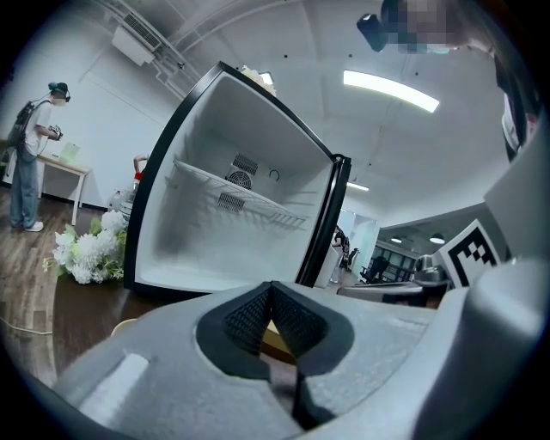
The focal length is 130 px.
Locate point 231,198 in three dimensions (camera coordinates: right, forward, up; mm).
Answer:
(-142, 435, 65)

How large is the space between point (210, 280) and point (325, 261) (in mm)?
327

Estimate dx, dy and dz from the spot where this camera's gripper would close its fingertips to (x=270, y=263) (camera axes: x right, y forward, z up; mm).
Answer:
(-17, 345, -113)

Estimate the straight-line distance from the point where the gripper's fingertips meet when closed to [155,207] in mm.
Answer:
222

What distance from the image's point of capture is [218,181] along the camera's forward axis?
23.9 cm

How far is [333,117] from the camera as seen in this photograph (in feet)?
8.072

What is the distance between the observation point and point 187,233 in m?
0.365

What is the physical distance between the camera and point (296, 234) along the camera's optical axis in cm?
40.6

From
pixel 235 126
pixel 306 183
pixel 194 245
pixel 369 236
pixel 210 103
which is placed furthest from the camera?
pixel 369 236

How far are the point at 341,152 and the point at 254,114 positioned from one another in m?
4.235

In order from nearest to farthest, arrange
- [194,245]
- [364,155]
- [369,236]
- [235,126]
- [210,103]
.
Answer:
[210,103], [235,126], [194,245], [364,155], [369,236]

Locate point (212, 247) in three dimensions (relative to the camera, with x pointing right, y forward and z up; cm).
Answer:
(-20.6, 41.5, -10.4)

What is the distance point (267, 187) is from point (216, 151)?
22.7cm

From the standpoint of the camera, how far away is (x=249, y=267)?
402 millimetres

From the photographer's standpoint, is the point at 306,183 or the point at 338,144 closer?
the point at 306,183

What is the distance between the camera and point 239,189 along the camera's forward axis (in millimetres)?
262

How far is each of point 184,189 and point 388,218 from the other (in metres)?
5.481

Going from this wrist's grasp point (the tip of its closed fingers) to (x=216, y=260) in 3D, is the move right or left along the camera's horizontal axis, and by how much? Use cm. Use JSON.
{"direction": "left", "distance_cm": 17.5}

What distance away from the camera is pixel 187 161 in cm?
31.6

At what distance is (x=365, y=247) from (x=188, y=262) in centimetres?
537.7

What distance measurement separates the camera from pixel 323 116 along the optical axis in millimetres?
2551

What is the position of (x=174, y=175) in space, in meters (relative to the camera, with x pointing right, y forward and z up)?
(-0.201, 0.223, 0.086)

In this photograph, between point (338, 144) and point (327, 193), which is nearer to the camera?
point (327, 193)

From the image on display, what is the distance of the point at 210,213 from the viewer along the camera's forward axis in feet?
1.320

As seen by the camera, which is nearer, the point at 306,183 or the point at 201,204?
the point at 201,204

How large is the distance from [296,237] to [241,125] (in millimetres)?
373

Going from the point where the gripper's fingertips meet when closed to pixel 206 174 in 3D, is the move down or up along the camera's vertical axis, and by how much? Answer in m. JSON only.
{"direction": "up", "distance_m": 0.133}
